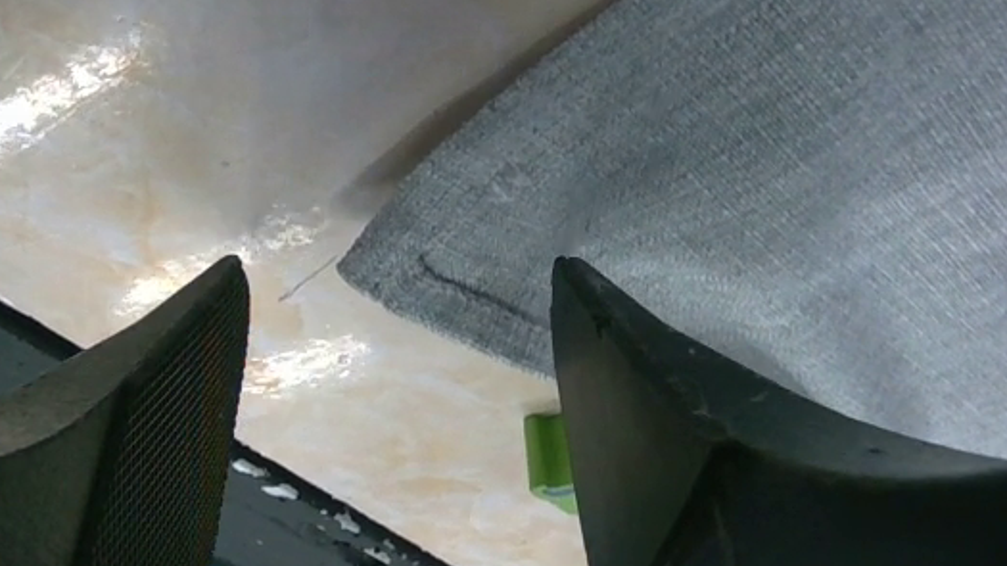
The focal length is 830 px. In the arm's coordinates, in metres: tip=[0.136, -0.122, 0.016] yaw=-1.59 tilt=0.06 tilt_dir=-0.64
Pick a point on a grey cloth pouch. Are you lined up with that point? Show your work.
Grey cloth pouch: pixel (850, 141)
Spot straight below the gripper: (398, 265)
Error right in the image ≈ 0.073 m
Error up in the image ≈ 0.028 m
Image right, in the arm's axes = (cos(yaw), sin(yaw)) = (cos(-1.59), sin(-1.59)) = (-0.019, -1.000)
Image up, in the arm's axes = (-sin(yaw), cos(yaw)) = (1.000, -0.019)
Move = error right × image right + error up × image up = 0.073 × (-0.019, -1.000) + 0.028 × (1.000, -0.019) = (0.027, -0.074) m
Target = tip + move = (0.136, -0.122) + (0.027, -0.074) = (0.163, -0.196) m
Distance to move = √(0.027² + (-0.074)²) = 0.079 m
Lined up (within 0.02 m)? 0.079 ≥ 0.02, so no
